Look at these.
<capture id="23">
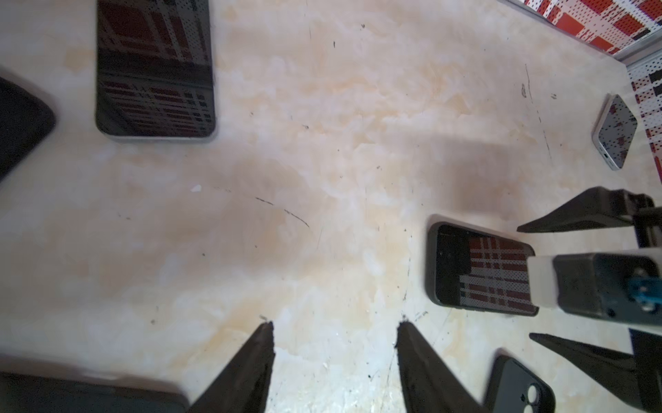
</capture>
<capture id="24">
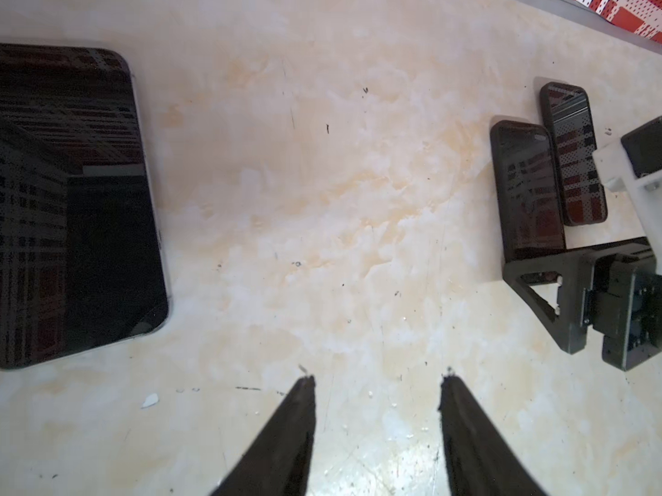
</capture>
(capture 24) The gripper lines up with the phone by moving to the right.
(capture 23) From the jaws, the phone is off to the left as seen in the photo.
